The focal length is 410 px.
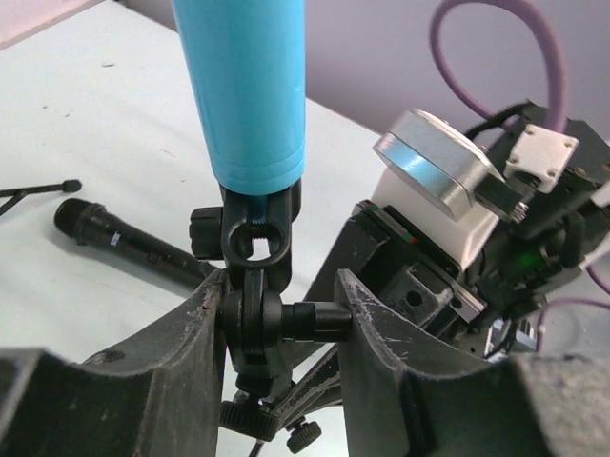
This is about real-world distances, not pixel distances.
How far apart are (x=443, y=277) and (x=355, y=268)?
0.135ft

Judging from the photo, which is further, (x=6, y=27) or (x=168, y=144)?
(x=6, y=27)

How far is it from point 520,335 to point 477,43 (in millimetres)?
403

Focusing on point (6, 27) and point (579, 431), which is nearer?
point (579, 431)

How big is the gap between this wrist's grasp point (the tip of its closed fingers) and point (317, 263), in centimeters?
36.4

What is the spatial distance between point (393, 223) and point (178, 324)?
0.135 metres

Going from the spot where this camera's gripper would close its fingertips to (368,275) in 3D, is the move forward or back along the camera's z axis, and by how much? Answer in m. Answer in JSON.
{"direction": "forward", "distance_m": 0.061}

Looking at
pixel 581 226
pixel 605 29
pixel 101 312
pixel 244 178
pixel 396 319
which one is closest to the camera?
pixel 396 319

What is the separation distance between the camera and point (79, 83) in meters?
0.590

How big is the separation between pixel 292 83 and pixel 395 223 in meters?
0.113

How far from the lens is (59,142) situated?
52.1 centimetres

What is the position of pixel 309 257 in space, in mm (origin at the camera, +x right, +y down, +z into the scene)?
(5, 36, 514)

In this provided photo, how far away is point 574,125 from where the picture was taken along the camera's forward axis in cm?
22.5

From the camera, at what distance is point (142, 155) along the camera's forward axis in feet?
1.778

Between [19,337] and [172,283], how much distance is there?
152 mm

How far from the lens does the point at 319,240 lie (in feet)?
1.751

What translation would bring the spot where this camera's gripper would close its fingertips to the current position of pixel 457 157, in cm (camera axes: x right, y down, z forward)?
(6.5, -4.6, 0.9)

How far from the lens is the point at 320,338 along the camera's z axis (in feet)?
0.375

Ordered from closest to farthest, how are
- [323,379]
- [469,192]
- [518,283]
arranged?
1. [469,192]
2. [323,379]
3. [518,283]

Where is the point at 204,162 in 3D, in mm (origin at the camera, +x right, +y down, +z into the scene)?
(-139, -91, 561)

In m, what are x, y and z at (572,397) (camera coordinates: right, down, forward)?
(0.021, 0.013, 0.032)

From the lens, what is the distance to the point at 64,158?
0.508 meters

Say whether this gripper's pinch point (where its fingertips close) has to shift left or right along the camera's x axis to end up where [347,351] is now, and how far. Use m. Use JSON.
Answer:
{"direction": "right", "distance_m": 0.019}

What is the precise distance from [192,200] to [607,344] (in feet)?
1.879

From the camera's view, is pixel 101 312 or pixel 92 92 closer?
pixel 101 312

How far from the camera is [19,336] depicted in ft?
1.248

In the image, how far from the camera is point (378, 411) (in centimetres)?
7.5
